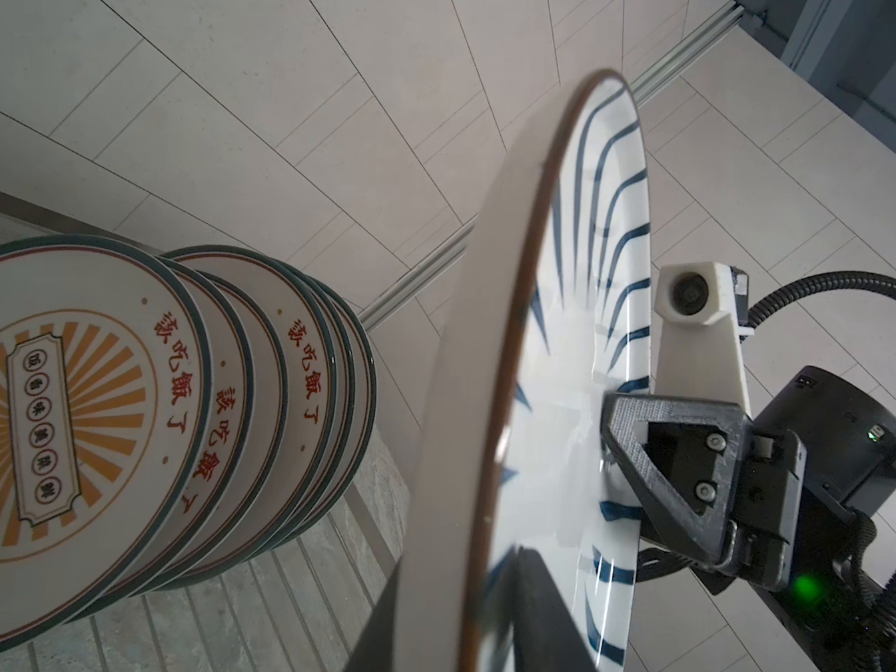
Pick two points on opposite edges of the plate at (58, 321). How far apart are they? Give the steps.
True size ≈ 17.7 cm
Edge pixels: (27, 240), (27, 639)
Apparent size = 639 − 240 = 399 px
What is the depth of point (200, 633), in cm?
31.9
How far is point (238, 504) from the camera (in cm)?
24.4
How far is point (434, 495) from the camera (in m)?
0.063
